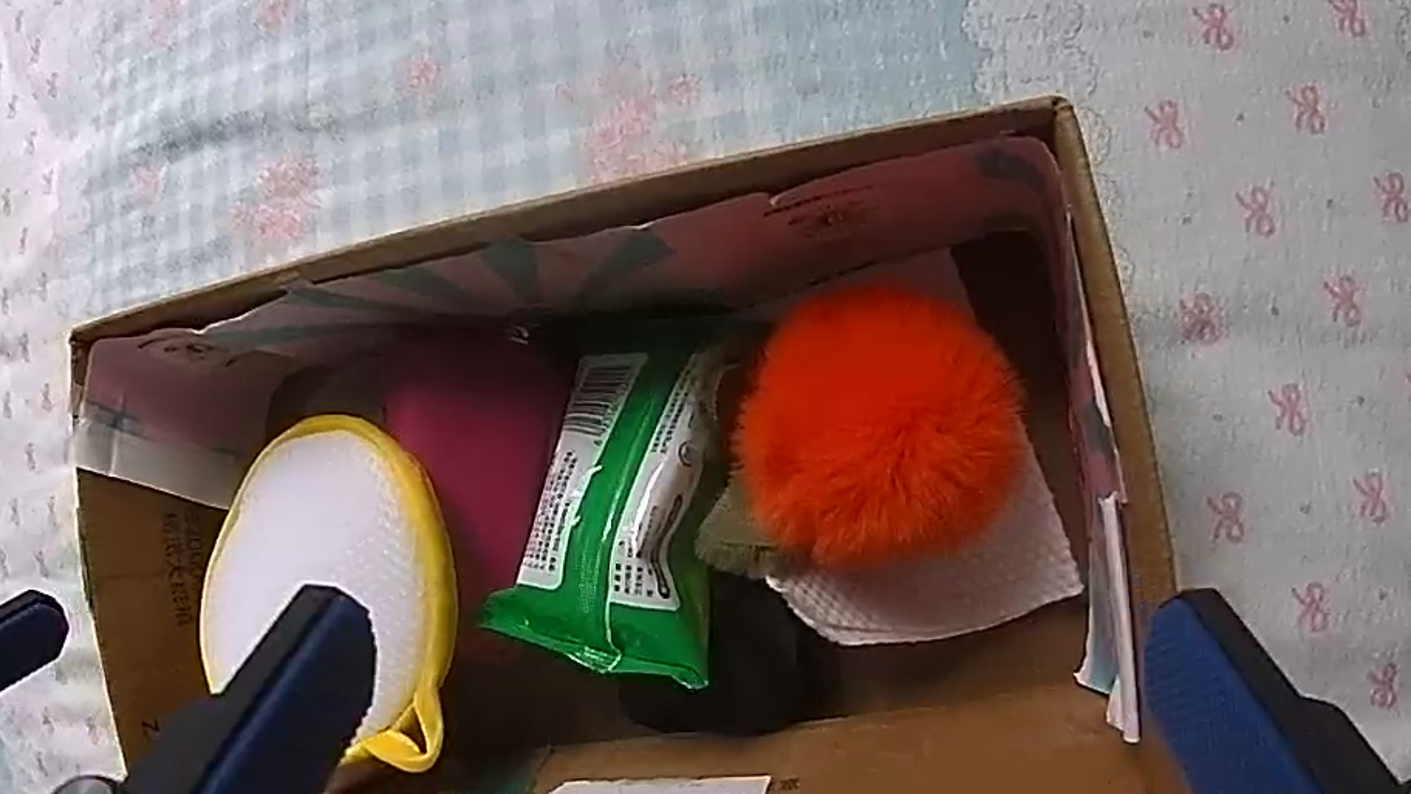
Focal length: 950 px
Which direction should the pom-pom be nudged, left or right, to bring it sideways toward the green packet at pixel (607, 592) in the picture?
Options: right | left
left
If the gripper were directly over the green packet at pixel (607, 592) but should be over the pom-pom, which way should it shift to correct the error, left or right?
Options: right | left
right
Scanning the photo from top to bottom, which of the green packet at pixel (607, 592) or the pom-pom would you reach first?
Options: the pom-pom | the green packet
the pom-pom
After turning the picture upside down, would the pom-pom end up nearer the bottom edge than the green packet at pixel (607, 592)?
Options: yes | no
yes
